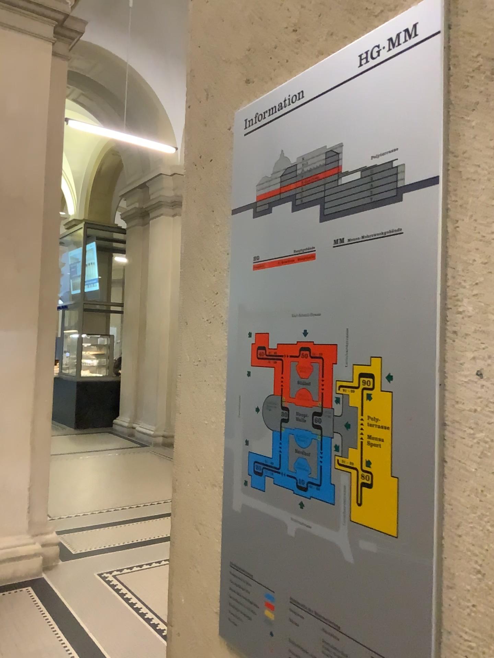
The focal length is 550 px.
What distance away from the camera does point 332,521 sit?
28.4 inches

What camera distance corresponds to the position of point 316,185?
2.57 ft

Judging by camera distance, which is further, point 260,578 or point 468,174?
point 260,578

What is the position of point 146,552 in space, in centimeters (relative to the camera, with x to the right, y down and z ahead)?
(-78, 180, 429)

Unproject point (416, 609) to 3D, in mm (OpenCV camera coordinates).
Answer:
(190, 320, 610)

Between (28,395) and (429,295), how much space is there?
3820 millimetres

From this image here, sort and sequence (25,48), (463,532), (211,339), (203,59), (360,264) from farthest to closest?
(25,48) > (203,59) > (211,339) > (360,264) > (463,532)

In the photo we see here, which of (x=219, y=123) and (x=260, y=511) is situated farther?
(x=219, y=123)

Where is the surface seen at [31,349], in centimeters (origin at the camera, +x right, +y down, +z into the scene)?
(-155, 20, 397)

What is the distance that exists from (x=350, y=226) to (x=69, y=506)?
472 cm

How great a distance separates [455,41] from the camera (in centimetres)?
62

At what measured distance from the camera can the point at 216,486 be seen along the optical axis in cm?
97

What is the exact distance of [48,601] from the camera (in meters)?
3.48

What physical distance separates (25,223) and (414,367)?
12.7 ft

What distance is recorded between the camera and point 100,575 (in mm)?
3873

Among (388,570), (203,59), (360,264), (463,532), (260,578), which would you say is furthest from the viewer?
(203,59)

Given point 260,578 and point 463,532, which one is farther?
point 260,578

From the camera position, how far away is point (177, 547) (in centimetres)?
108

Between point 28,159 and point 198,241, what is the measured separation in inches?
136

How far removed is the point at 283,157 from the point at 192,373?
0.44 m

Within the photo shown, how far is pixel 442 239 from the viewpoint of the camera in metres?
0.62

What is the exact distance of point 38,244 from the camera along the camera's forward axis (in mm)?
4004

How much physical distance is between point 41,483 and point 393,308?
4.02 metres
